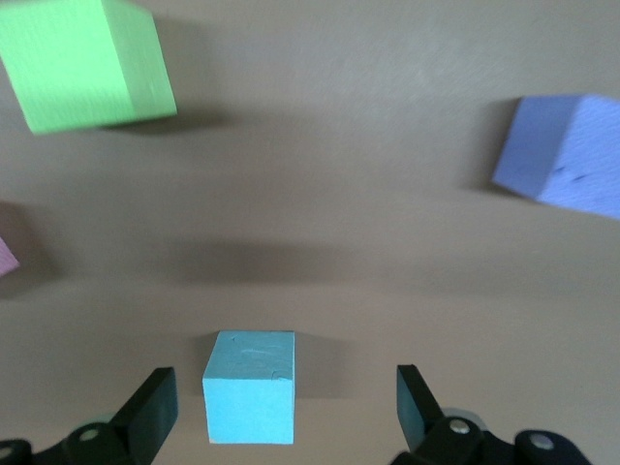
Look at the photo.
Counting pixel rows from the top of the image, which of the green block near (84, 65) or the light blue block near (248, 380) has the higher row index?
the light blue block
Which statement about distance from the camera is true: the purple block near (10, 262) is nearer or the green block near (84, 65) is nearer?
the green block is nearer
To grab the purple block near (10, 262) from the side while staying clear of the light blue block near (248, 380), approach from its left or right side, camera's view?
left
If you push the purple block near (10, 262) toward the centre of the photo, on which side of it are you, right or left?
left
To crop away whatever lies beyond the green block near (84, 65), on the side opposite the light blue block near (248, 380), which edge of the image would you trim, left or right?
left
